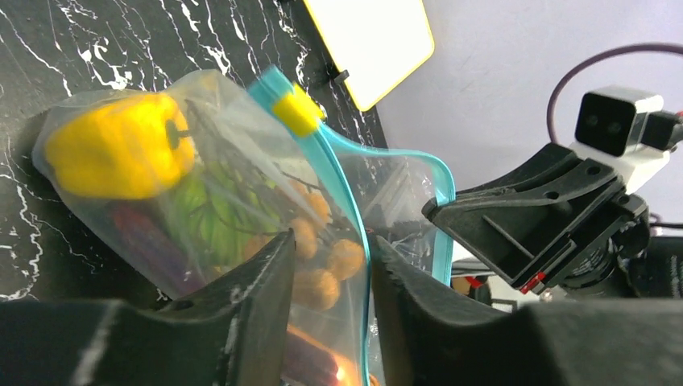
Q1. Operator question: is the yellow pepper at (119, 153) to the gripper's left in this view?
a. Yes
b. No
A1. a

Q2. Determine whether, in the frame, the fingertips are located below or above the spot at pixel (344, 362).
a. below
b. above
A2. b

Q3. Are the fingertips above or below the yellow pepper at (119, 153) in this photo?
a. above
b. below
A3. b

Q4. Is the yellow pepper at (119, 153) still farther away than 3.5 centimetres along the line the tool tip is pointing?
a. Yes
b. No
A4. a

